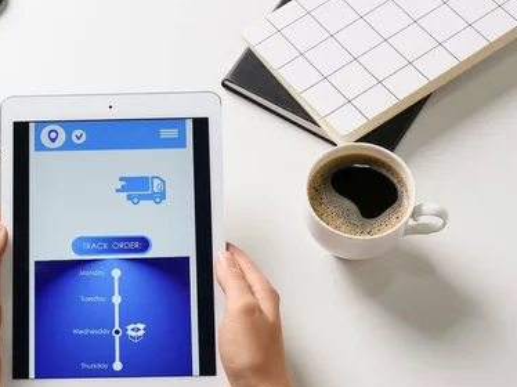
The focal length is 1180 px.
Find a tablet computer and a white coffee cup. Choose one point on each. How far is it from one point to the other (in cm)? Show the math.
Tablet computer: at (111, 250), depth ≈ 95.1 cm
White coffee cup: at (383, 241), depth ≈ 92.9 cm
Offset across the image ≈ 21.4 cm
Depth offset = 95.1 − 92.9 = 2.2 cm
Total distance = √(offset across the image² + depth offset²) = √(21.4² + 2.2²) = 21.5 cm
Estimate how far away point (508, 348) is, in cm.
94.3
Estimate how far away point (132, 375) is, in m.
0.934
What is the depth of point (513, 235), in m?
0.977
